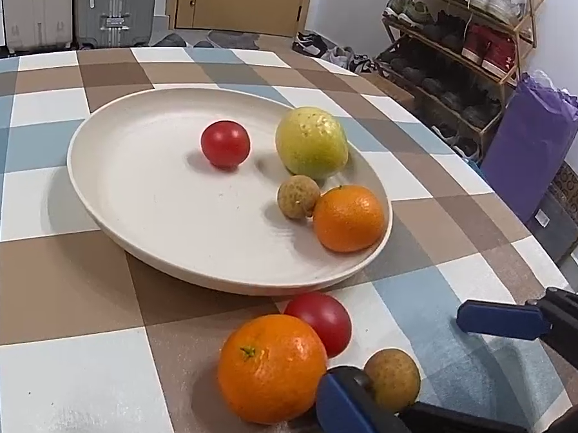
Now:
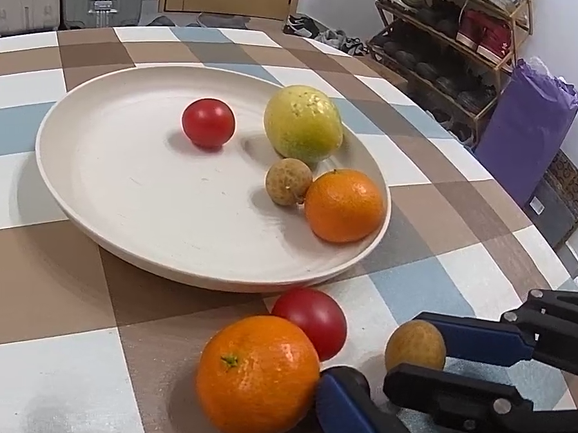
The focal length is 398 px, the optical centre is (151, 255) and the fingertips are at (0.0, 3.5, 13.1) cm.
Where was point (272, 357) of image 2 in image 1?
[285, 348]
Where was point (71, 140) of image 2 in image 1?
[98, 156]
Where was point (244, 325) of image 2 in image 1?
[259, 322]
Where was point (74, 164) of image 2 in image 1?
[101, 179]
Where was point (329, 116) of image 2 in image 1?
[336, 136]
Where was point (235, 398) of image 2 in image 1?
[251, 384]
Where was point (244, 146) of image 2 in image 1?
[257, 164]
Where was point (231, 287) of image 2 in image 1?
[247, 290]
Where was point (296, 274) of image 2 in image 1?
[306, 279]
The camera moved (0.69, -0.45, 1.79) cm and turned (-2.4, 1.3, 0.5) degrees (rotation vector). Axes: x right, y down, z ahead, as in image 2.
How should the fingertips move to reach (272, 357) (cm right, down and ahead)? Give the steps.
Match in image 1: (285, 348)
Lens distortion: small
Without the rotation = (285, 348) rotated by (2.4, -1.3, -0.5) degrees = (275, 329)
Disparity in y = 329 - 357 = -28 px
Pixels from centre = 329 - 255 = 74 px
Depth = (focal length * move down - pixels from centre * move ahead) / disparity = (398 * (-0.45) - 74 * 1.79) / (-28) = (-179.1 - 132.46) / (-28) = -311.56 / (-28) = 11.1 cm
Right of the camera: about 3.6 cm
Down from the camera: about 3.0 cm
Offset = (right, down, depth) - fingertips = (3.6, 3.0, 11.1) - (0.0, 3.5, 13.1) = (3.6, -0.5, -2.0) cm
Would the fingertips close on that exact spot? maybe
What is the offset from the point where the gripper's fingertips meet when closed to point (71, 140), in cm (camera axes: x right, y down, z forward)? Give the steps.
Match in image 1: (98, 156)
Lens distortion: too large to triangulate
Depth: about 22.4 cm
Right of the camera: about -4.7 cm
Down from the camera: about -6.8 cm
Offset = (right, down, depth) - fingertips = (-4.7, -6.8, 22.4) - (0.0, 3.5, 13.1) = (-4.7, -10.3, 9.3) cm
Would the fingertips close on that exact spot? no
